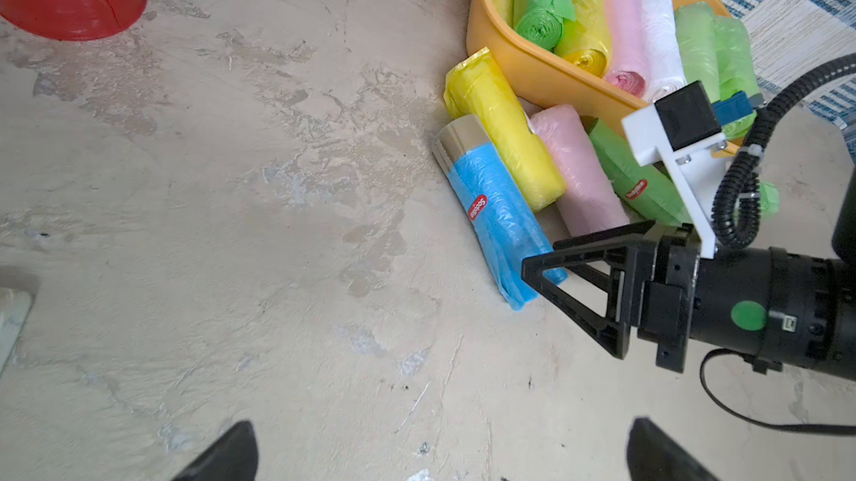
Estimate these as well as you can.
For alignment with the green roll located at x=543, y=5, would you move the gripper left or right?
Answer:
Right
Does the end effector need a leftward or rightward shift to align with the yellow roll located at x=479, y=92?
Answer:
Right
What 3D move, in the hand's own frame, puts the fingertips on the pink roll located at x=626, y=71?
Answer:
15.8 centimeters to the right; 4.8 centimeters up; 28.5 centimeters forward
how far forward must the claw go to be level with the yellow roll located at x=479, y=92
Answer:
27.4 centimeters
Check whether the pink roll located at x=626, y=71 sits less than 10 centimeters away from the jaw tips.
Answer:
No
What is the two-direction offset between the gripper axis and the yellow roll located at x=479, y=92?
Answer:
3.0 centimeters to the right; 3.3 centimeters up
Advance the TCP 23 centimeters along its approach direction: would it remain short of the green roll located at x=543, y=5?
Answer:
Yes
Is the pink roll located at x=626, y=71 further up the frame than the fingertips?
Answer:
Yes
